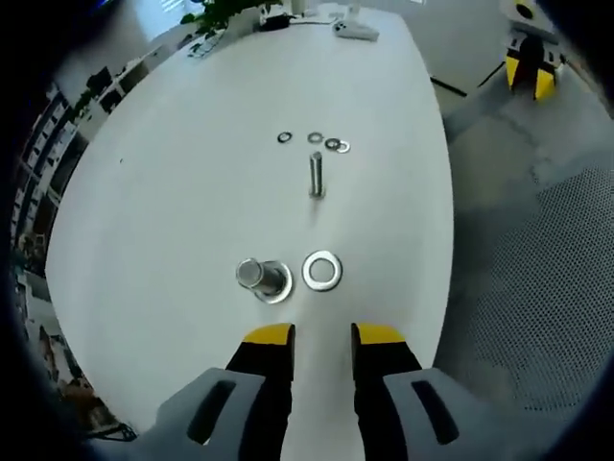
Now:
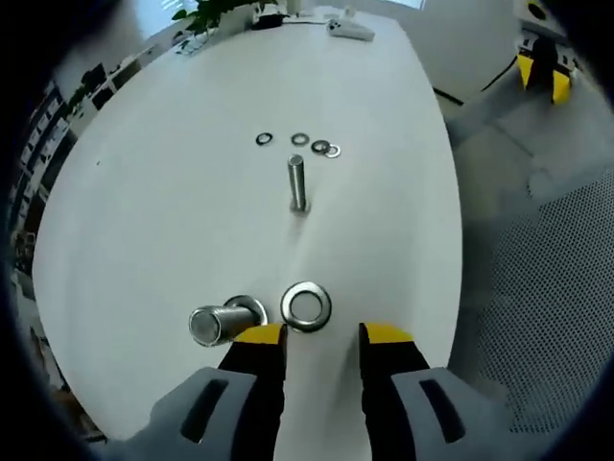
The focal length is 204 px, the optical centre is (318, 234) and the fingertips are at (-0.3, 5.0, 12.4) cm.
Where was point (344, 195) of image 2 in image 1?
[353, 184]
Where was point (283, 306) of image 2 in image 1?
[304, 271]
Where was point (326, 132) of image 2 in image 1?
[336, 130]
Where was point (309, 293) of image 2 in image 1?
[324, 260]
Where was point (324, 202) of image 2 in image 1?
[337, 189]
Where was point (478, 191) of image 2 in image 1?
[472, 181]
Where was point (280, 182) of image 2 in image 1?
[300, 173]
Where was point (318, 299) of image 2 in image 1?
[331, 264]
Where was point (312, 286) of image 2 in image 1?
[326, 254]
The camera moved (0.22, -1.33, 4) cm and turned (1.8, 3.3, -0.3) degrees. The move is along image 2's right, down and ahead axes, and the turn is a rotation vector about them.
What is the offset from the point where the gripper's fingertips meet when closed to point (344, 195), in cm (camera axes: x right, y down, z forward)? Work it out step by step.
In image 1: (353, 184)
Lens distortion: small
With the camera's turn undone = (353, 184) rotated by (-1.8, -3.3, 0.3) degrees = (341, 191)
Shift in y = 191 - 195 = -4 px, too small to triangulate
Depth by eye ~ 17.6 cm
Right of the camera = (x - centre x) * depth / focal length = (344 - 318) * 17.6 / 204 = 2.2 cm
Down from the camera = (y - centre y) * depth / focal length = (195 - 234) * 17.6 / 204 = -3.4 cm
Offset = (right, down, depth) - fingertips = (2.2, -3.4, 17.6) - (-0.3, 5.0, 12.4) = (2.5, -8.4, 5.2) cm
Between the fingers? no
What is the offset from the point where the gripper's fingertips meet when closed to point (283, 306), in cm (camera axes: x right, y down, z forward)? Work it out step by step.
In image 1: (304, 271)
Lens distortion: too large to triangulate
Depth by eye ~ 14.2 cm
Right of the camera ~ -2.6 cm
Down from the camera ~ 5.3 cm
Offset = (right, down, depth) - fingertips = (-2.6, 5.3, 14.2) - (-0.3, 5.0, 12.4) = (-2.3, 0.3, 1.8) cm
Between the fingers? no
